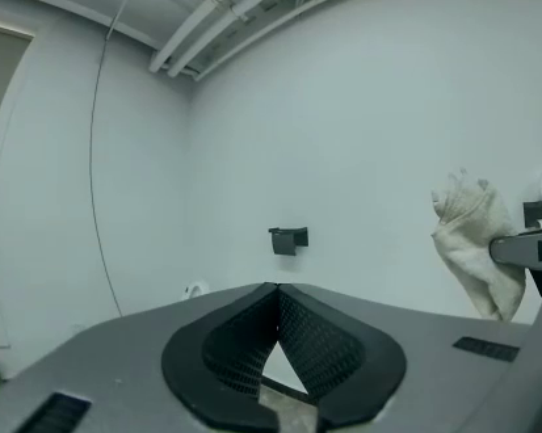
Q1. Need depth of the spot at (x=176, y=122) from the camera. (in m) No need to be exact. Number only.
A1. 1.68

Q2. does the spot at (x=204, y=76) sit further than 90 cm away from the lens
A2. yep

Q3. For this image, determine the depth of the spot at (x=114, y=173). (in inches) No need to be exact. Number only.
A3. 51

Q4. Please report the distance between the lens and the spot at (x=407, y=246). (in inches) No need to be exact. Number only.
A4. 30

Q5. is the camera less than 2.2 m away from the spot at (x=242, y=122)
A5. yep

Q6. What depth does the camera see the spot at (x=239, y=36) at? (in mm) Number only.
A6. 1383

